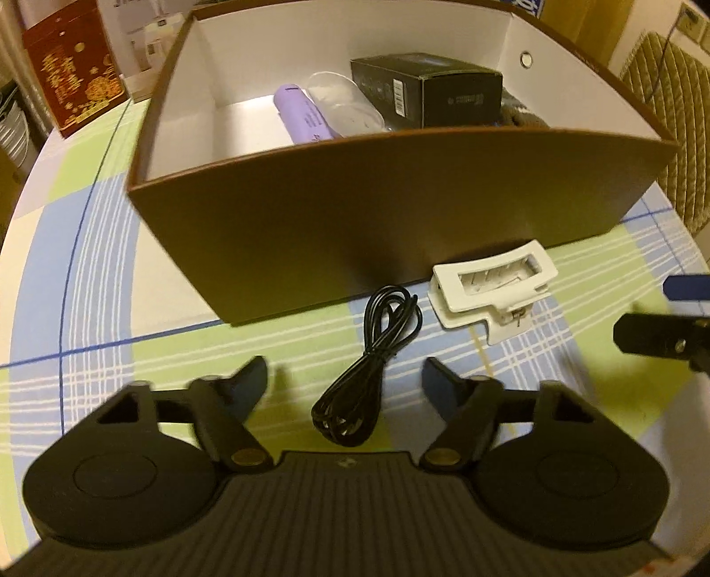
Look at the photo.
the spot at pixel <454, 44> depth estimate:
11 in
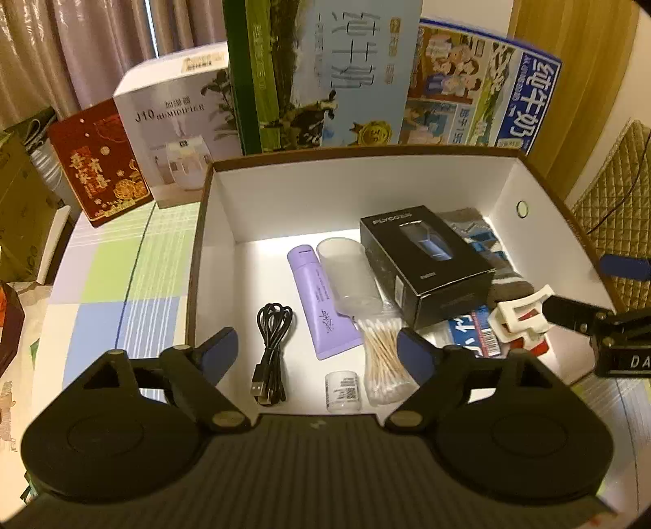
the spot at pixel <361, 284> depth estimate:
11 in
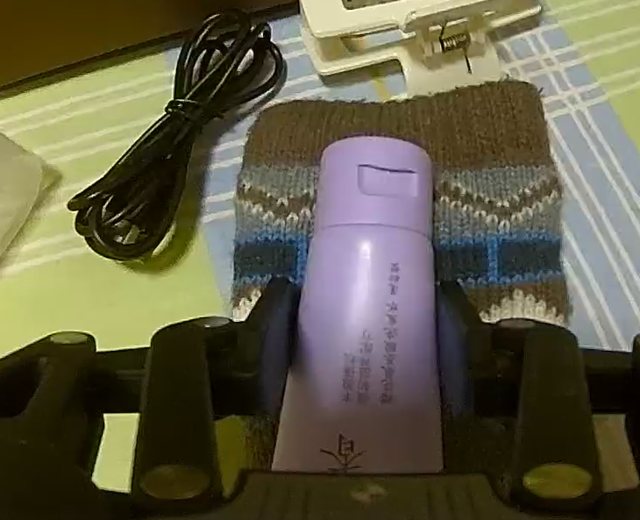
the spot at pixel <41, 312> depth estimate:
8 in
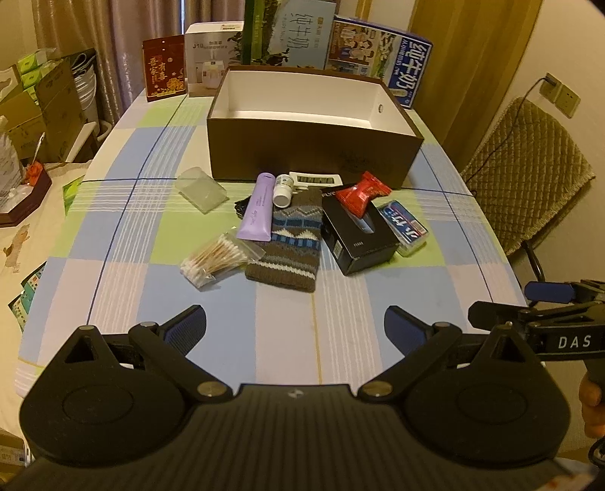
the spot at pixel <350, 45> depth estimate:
23 in
